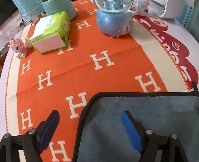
What's the depth of the pink toy seen at column 19, row 47 in this frame? I'd estimate 24.1 cm.
is the green tissue pack seen at column 51, row 33 nearer to camera compared to the grey-blue towel seen at column 161, row 116 No
Is the snow globe seen at column 113, row 11 nearer the camera than the spot at pixel column 57, row 141, or is it the reverse? The spot at pixel column 57, row 141 is the nearer one.
what is distance of the orange H-patterned cloth seen at column 74, row 64 to the camera Roughly 22.3 cm from the viewpoint.
Give me the range from the camera to the spot at pixel column 74, row 96. I'd estimate 19.0 cm.
what is distance between the pink toy seen at column 19, row 47 and the spot at pixel column 74, row 96 Around 28.0 cm, point to point.
